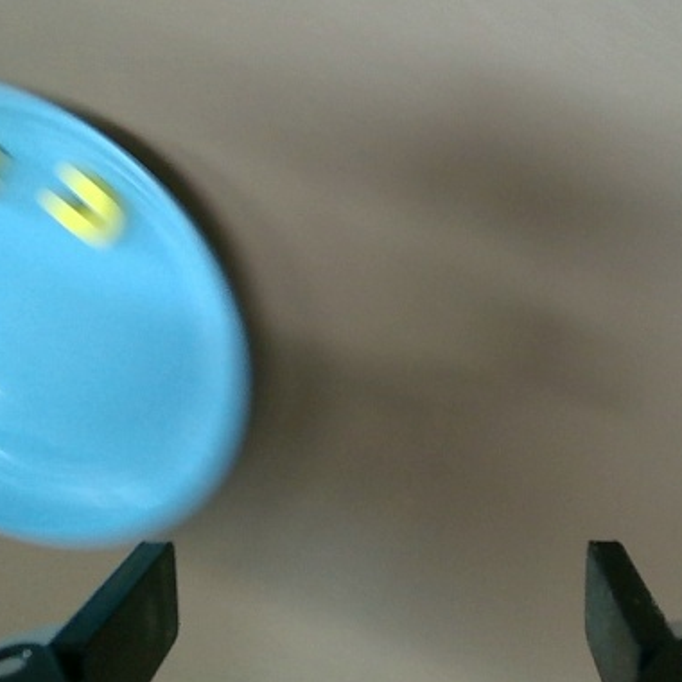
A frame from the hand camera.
Wrist camera up/down from the gripper's centerline toward the blue plate at column 49, row 361 - Up
the blue plate at column 49, row 361 camera range - 0.307 meters
the blue plate at column 49, row 361 left/right from fingers - Left: 0.158 meters
